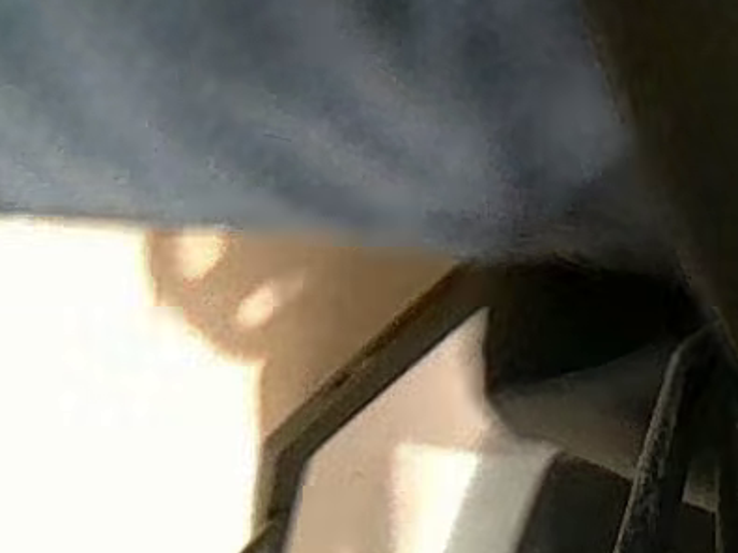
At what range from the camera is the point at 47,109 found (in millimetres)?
161

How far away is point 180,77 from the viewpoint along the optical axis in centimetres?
15.3

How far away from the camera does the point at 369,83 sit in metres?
0.154

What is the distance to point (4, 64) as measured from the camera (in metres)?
0.152

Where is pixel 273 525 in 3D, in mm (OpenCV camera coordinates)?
(-35, 97, 485)

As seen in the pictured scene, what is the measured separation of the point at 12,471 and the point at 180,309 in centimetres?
12.6

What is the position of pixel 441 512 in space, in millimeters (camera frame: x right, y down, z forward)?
(28, 91, 468)

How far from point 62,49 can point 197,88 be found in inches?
0.59

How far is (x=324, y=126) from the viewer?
163 millimetres

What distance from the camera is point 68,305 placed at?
0.684 meters

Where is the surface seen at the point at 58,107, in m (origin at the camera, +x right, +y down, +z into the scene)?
(-0.035, -0.020, 0.161)

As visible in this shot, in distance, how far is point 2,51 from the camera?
0.490 feet

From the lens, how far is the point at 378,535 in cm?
47.1

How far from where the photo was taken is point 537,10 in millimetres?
135
